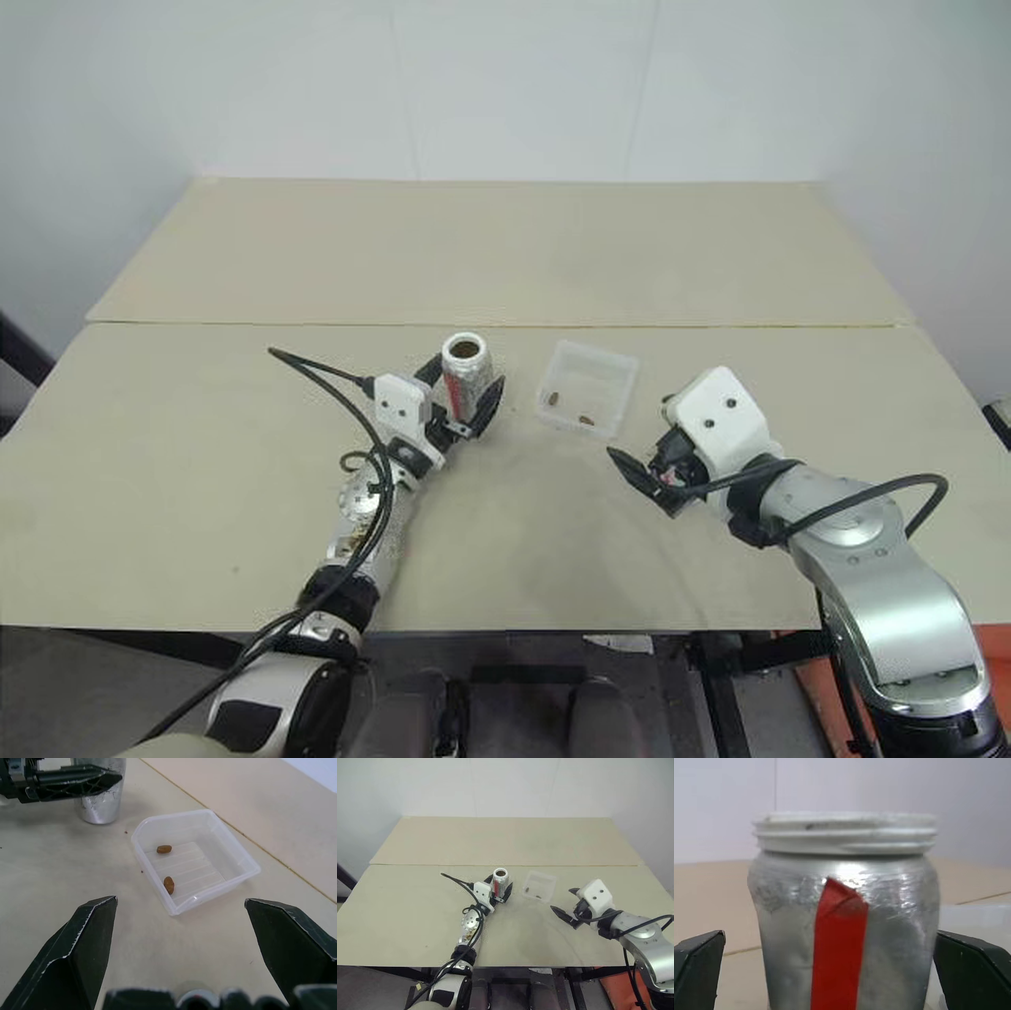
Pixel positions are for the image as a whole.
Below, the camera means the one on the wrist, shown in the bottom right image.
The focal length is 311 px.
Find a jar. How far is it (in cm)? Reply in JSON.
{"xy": [843, 971], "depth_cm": 6.3}
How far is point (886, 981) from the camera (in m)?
0.07
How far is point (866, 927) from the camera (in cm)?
6.1
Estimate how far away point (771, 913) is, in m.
0.07
